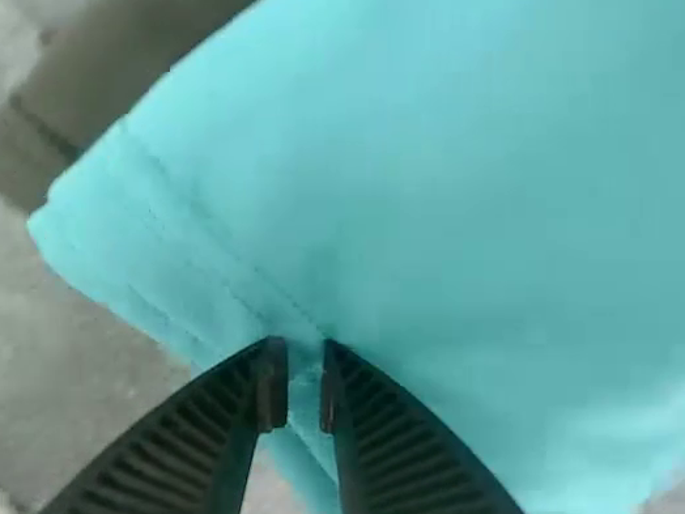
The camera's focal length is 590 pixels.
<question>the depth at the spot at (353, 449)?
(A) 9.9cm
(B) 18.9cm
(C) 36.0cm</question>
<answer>(A)</answer>
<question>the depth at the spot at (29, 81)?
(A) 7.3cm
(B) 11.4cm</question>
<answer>(B)</answer>
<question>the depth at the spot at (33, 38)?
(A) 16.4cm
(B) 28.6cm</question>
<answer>(A)</answer>
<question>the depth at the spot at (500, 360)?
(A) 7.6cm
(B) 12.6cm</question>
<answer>(B)</answer>
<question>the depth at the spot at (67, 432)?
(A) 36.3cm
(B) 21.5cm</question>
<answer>(B)</answer>
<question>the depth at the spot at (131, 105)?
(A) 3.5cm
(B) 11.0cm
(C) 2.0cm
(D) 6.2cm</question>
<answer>(B)</answer>
